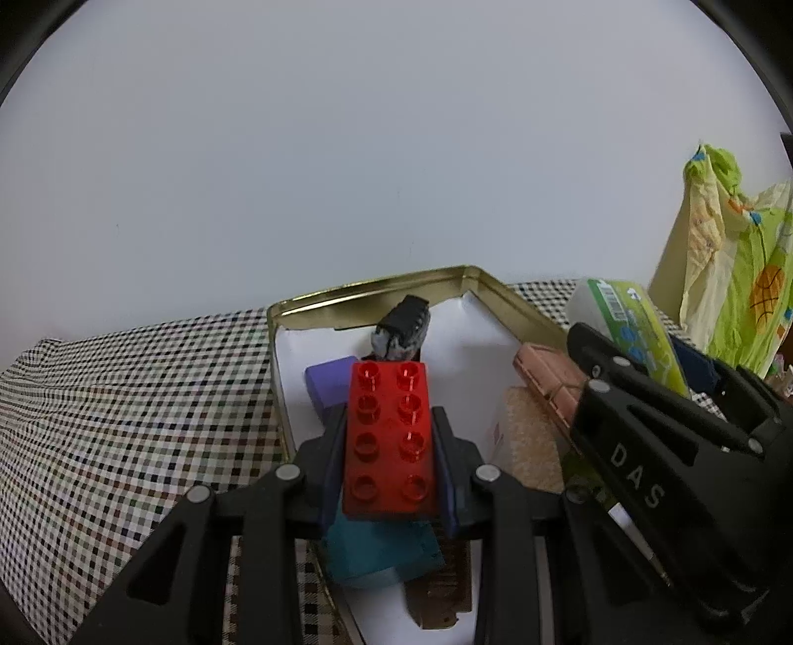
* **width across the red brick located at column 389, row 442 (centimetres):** 2.9
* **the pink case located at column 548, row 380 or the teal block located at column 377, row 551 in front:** teal block
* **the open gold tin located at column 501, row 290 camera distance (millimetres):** 250
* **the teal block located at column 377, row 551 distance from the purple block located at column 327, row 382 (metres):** 0.115
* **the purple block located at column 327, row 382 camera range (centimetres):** 19.0
